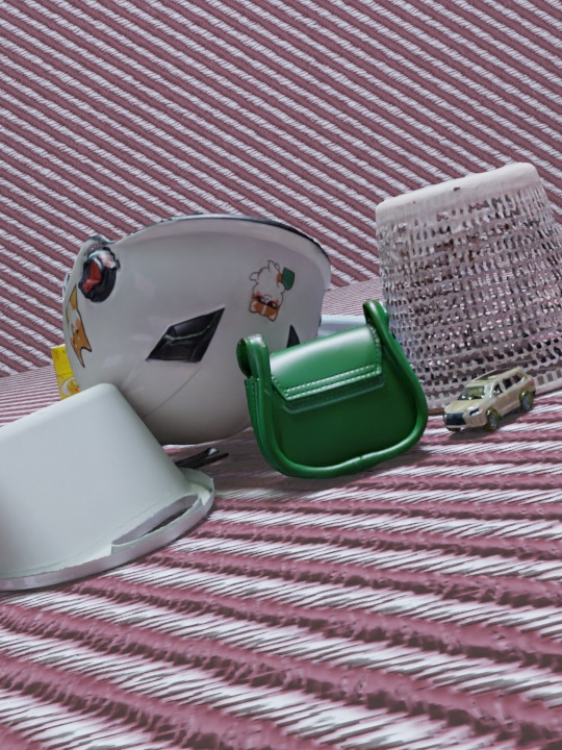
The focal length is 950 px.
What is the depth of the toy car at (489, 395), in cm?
74.6
